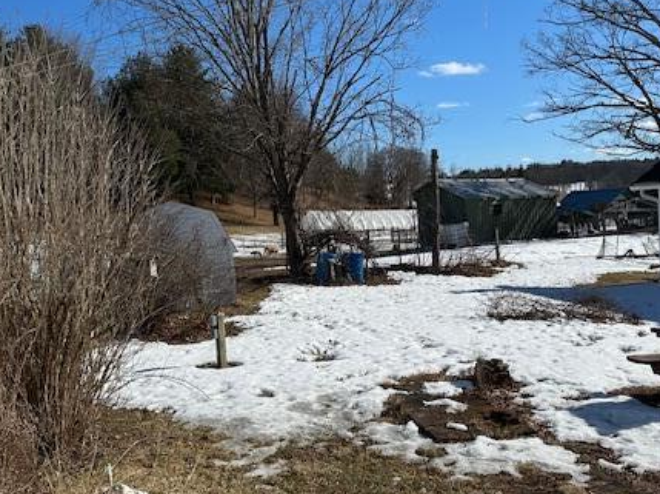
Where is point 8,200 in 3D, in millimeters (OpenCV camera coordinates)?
(-2046, -294, 4387)

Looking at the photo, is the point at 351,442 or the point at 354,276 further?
the point at 354,276

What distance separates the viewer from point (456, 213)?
129 ft

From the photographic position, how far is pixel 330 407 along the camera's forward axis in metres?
7.03

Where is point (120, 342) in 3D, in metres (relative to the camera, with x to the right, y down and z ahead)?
(-1.61, 0.73, 5.37)

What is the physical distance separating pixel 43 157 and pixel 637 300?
42.2 ft

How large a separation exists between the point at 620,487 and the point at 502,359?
13.1 ft

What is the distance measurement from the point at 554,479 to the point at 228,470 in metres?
2.33

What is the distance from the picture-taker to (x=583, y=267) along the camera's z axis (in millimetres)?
22639

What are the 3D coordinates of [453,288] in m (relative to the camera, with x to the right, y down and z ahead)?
(3.02, 1.02, 17.37)

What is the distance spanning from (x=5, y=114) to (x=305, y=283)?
15.6 m

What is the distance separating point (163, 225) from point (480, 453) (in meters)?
8.07

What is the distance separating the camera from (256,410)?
6903 millimetres

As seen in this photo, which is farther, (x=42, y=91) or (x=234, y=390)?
(x=234, y=390)

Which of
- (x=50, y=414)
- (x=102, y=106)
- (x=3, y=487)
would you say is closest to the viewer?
(x=3, y=487)

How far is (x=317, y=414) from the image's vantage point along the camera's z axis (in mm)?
6765

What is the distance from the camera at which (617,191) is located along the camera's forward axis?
42.5m

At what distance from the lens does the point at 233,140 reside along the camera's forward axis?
21648 mm

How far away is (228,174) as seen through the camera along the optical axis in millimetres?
49214

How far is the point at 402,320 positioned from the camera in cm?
1237

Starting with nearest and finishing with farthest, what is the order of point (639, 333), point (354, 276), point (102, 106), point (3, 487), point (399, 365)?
point (3, 487)
point (102, 106)
point (399, 365)
point (639, 333)
point (354, 276)

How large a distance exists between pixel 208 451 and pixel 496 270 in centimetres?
1735

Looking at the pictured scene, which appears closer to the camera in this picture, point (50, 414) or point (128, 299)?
point (50, 414)
